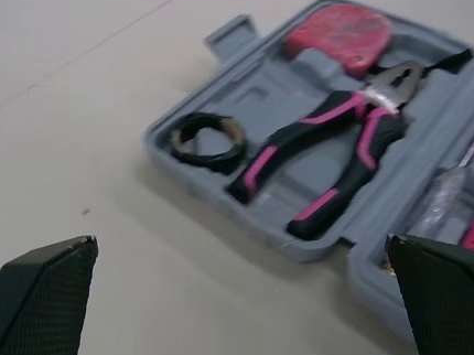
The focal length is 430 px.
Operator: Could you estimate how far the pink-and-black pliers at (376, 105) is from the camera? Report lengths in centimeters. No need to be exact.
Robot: Estimated at 25 centimeters.
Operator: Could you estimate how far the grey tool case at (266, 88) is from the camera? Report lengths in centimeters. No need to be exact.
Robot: Estimated at 27 centimeters.
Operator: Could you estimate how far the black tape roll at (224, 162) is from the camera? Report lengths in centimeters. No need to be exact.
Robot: Estimated at 23 centimeters.
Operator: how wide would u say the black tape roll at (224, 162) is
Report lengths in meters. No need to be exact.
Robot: Looks like 0.04 meters.
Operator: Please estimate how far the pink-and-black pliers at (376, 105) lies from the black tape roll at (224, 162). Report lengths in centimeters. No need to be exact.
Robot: It comes to 10 centimeters.
